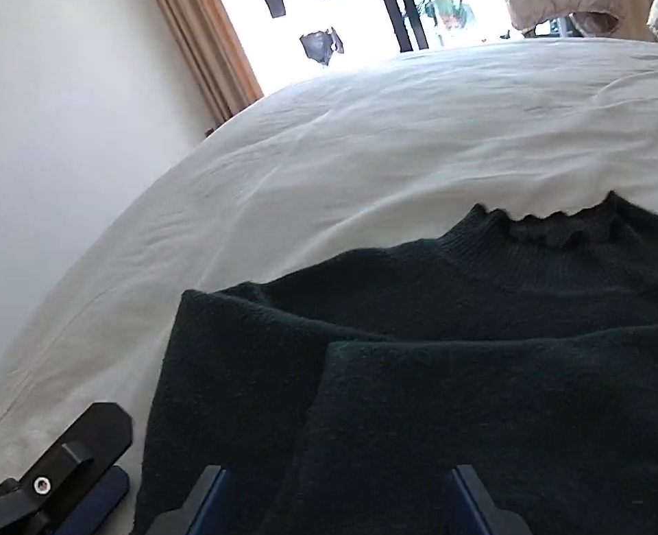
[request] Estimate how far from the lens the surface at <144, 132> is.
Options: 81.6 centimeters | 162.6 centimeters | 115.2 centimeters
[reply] 162.6 centimeters
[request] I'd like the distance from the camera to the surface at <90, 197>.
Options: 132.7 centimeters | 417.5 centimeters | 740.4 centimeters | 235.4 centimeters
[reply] 132.7 centimeters
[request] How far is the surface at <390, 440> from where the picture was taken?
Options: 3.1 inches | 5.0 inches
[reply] 5.0 inches
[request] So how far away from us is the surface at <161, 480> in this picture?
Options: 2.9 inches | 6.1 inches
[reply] 6.1 inches
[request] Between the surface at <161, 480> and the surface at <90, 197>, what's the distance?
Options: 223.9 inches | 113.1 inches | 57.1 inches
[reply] 57.1 inches
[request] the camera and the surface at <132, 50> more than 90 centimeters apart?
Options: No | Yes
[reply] Yes
